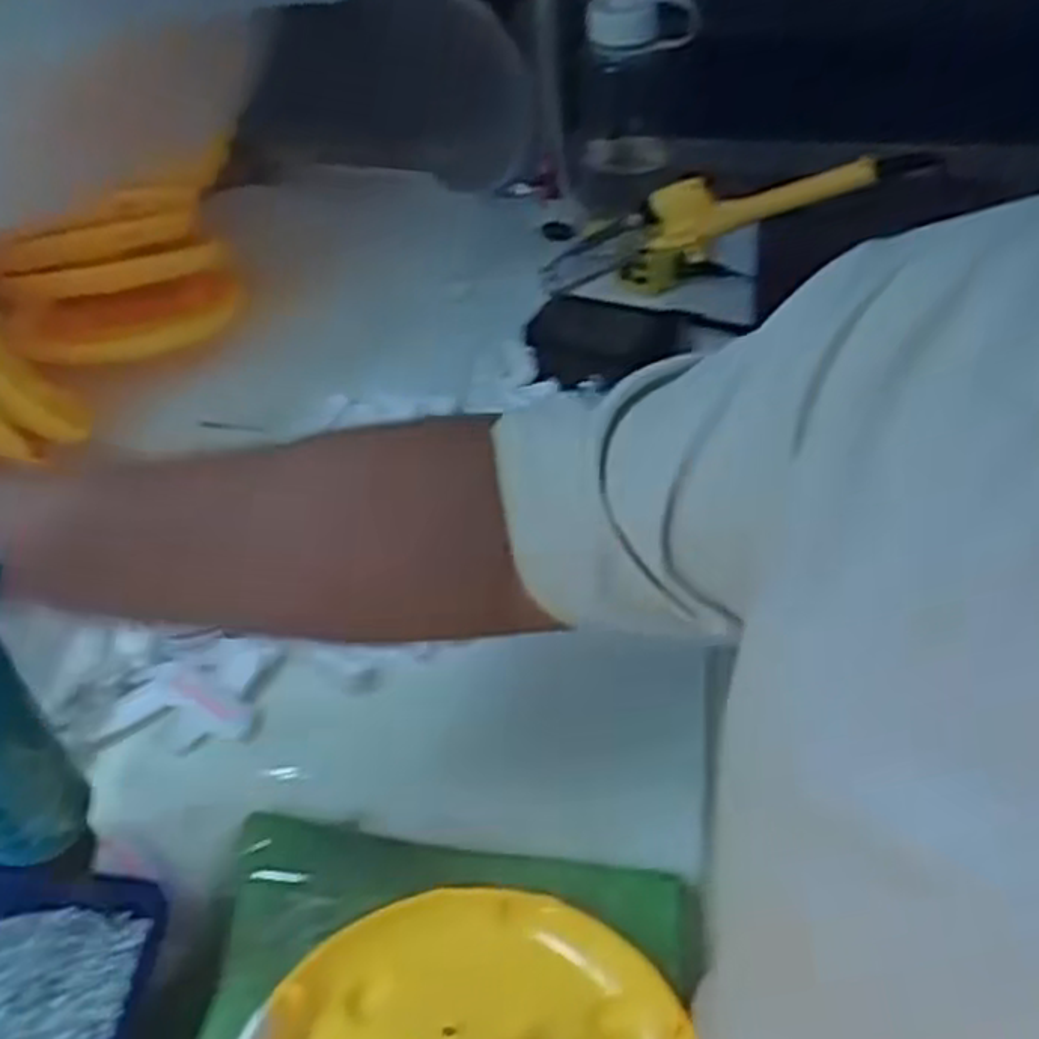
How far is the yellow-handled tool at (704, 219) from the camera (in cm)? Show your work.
Edge pixels: (543, 284), (935, 160)
Actual span across the line of sight ≈ 26.9 cm
Span in the image = √((935 - 543)² + (284 - 160)²) = 411 px
Focal length ≈ 1070 px
Depth = focal length × actual span / span in the image = 1070 × 26.9 / 411 = 70.0 cm
